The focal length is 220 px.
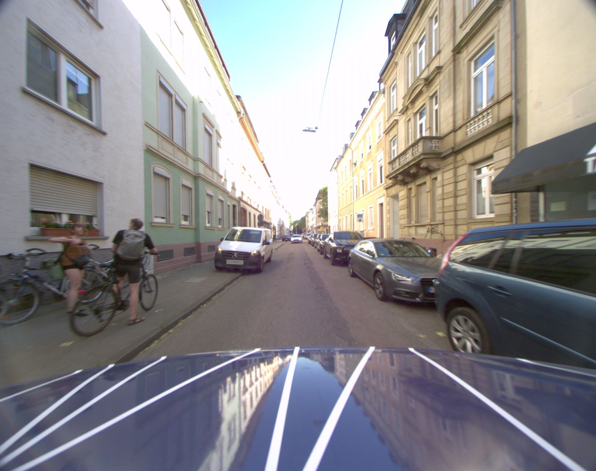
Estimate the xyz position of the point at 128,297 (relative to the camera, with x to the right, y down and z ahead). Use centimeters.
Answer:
(-278, 102, 362)

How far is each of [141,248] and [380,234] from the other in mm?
16839

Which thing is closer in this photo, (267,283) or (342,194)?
(267,283)

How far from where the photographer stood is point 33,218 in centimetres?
438

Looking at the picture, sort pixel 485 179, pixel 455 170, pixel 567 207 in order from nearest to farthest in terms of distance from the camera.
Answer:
1. pixel 567 207
2. pixel 485 179
3. pixel 455 170

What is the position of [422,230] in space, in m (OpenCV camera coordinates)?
(6.32, -0.27, 11.34)

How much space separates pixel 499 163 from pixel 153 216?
462 inches

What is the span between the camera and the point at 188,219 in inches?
417

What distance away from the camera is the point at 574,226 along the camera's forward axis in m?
5.82

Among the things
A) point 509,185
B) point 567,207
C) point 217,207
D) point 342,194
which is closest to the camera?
point 509,185

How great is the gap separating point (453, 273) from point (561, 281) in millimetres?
1171

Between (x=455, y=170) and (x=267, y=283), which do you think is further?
(x=455, y=170)

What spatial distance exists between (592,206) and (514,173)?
1.54m

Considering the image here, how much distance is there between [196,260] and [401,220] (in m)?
11.8

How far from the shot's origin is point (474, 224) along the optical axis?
26.4 feet

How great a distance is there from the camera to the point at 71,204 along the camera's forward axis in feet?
16.9

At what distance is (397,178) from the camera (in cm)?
1260

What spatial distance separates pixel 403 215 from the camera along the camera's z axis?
13.3m

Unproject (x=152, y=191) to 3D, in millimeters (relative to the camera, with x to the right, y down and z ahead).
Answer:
(-5246, -1577, 7954)

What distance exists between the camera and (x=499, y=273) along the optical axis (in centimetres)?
228

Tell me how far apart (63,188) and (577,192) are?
12.6m

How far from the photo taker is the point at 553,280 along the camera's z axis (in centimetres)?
187

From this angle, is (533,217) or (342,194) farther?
(342,194)
